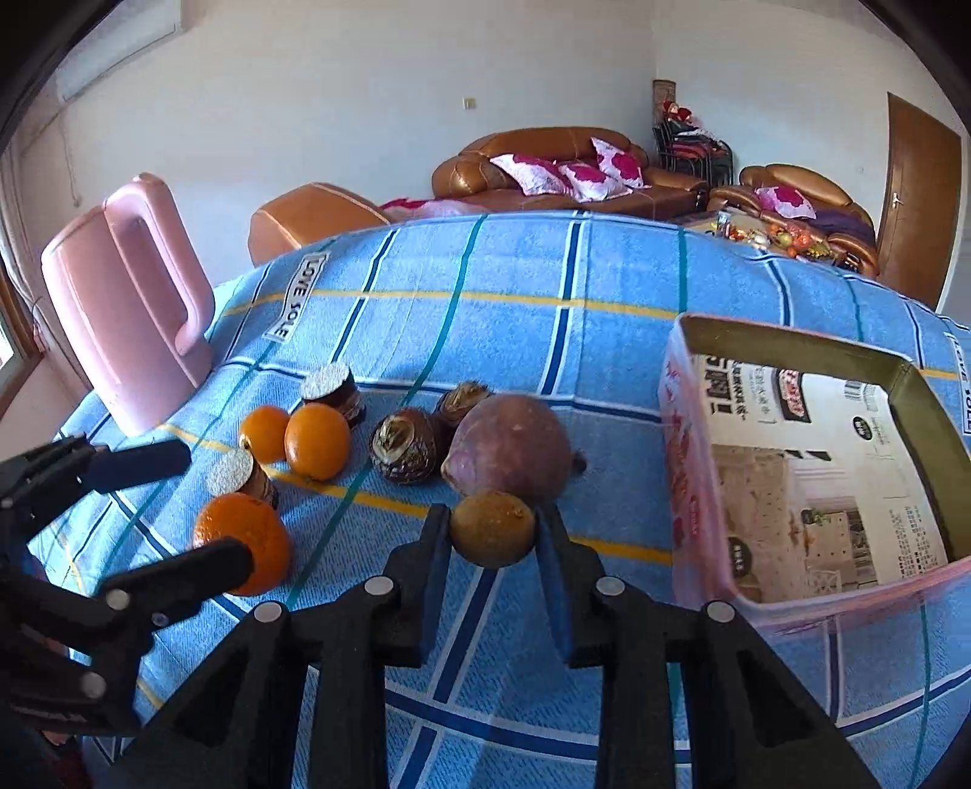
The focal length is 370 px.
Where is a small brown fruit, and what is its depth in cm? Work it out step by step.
Pixel: (493, 530)
Opposite edges: (449, 530), (536, 530)
Size in the image = 536 - 449 = 87 px
Real size ~ 2.6 cm
Depth = focal length * real size / size in the image = 370 * 2.6 / 87 = 11.1 cm
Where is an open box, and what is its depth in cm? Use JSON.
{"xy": [686, 437], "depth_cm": 13.3}
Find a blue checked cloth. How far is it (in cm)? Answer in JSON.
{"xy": [607, 292], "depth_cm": 22.8}
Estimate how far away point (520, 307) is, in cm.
24.3
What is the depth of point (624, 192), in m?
2.047
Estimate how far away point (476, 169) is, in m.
1.894
